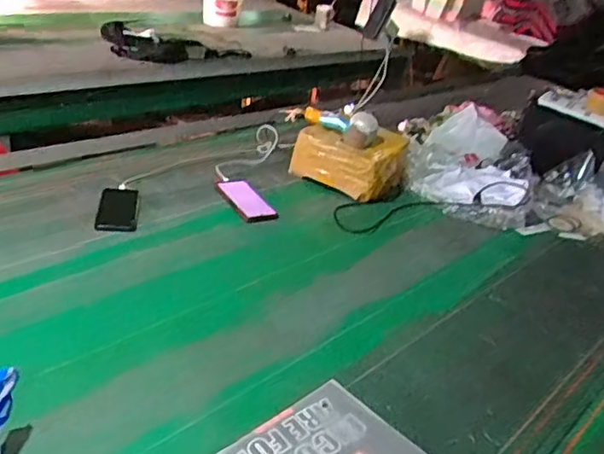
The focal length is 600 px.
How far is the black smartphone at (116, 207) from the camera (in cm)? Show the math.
Edges: (96, 211), (138, 211)
Real size across the line of sight ≈ 8.5 cm
Size in pixels = 138 - 96 = 42 px
Distance from the camera = focal length × real size / size in pixels = 600 × 8.5 / 42 = 121.4 cm
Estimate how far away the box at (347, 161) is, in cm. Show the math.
Edges: (289, 164), (406, 163)
Real size across the line of sight ≈ 28.8 cm
Size in pixels = √((406 - 289)² + (164 - 163)²) = 117 px
Distance from the camera = focal length × real size / size in pixels = 600 × 28.8 / 117 = 147.7 cm
